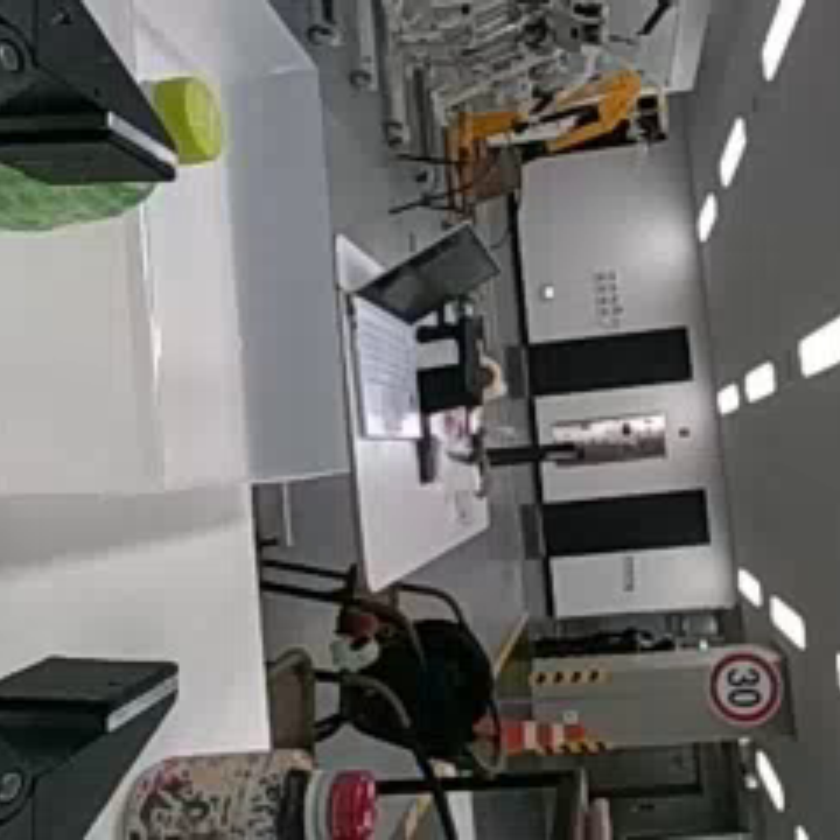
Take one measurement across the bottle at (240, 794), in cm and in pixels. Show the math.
Real size: about 13.3 cm
Opposite edges: (131, 794), (372, 794)
Apparent size = 372 - 131 = 241 px
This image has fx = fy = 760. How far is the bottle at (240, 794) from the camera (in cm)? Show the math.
Depth = focal length * real size / apparent size = 760 * 13.3 / 241 = 41.9 cm
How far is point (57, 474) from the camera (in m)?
0.338
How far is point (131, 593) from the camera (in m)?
0.448
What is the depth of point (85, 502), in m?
0.416
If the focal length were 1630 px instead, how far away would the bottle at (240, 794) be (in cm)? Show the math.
Depth = focal length * real size / apparent size = 1630 * 13.3 / 241 = 90.0 cm
